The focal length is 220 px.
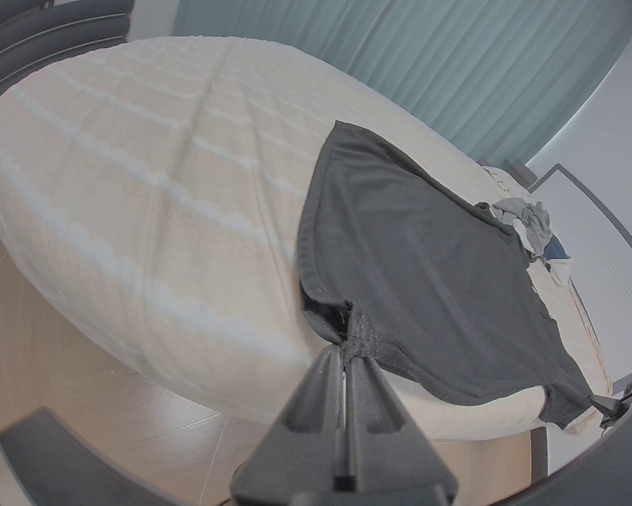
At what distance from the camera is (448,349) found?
0.542ft

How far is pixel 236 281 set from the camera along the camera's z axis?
5.72 inches

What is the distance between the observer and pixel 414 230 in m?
0.251

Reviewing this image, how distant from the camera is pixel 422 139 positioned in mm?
682

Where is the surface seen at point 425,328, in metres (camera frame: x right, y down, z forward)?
(0.092, 0.066, 0.168)

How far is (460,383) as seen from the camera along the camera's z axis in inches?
5.83

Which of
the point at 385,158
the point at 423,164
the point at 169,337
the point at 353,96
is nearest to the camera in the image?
the point at 169,337

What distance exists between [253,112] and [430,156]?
540mm

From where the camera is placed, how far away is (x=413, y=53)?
0.997 metres

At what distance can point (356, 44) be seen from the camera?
3.477 feet

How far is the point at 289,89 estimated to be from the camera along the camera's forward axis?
15.77 inches

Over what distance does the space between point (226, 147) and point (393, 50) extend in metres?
1.593

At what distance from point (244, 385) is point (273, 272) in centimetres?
8.0

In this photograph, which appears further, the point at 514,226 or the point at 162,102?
the point at 514,226

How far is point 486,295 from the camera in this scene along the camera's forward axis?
247 millimetres

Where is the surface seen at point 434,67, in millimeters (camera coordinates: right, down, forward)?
(770, -1259, 1017)

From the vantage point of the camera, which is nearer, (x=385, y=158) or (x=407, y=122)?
(x=385, y=158)

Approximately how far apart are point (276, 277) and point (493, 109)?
192.6 centimetres

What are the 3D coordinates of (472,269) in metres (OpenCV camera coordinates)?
(0.226, 0.028, 0.266)

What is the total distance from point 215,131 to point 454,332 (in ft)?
1.107

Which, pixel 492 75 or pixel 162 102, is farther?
pixel 492 75

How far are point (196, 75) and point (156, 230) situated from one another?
341mm

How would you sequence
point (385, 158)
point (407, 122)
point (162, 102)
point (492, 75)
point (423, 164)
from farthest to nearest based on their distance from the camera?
point (492, 75) > point (407, 122) > point (423, 164) > point (385, 158) > point (162, 102)
